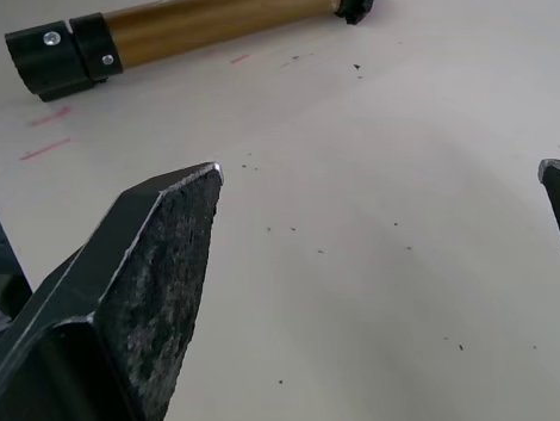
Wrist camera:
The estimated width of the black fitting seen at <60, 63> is 4.0 centimetres.
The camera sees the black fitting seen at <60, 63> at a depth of 20.5 centimetres.
